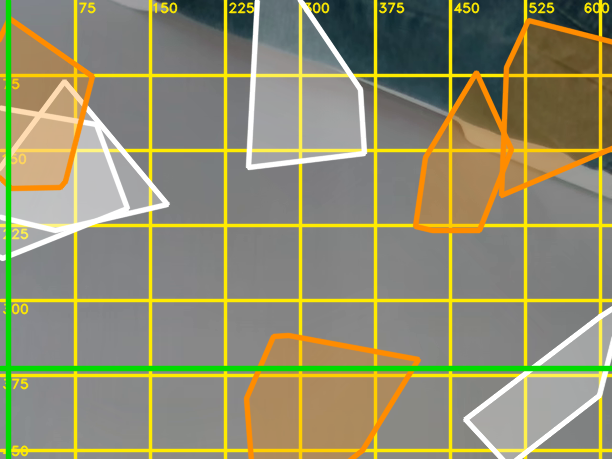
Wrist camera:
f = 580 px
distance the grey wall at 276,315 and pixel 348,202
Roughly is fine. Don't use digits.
one hundred forty-one millimetres
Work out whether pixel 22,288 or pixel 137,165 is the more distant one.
pixel 137,165
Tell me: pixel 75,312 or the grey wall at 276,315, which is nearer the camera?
pixel 75,312
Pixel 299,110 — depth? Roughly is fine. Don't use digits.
five hundred forty-one millimetres
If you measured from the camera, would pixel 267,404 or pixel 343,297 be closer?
pixel 267,404
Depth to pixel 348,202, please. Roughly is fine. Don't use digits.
five hundred twenty-seven millimetres
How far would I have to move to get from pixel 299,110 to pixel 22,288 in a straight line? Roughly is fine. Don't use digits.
two hundred ninety millimetres
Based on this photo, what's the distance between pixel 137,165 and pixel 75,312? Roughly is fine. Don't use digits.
one hundred eighteen millimetres
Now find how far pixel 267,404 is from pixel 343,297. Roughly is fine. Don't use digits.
one hundred fifteen millimetres
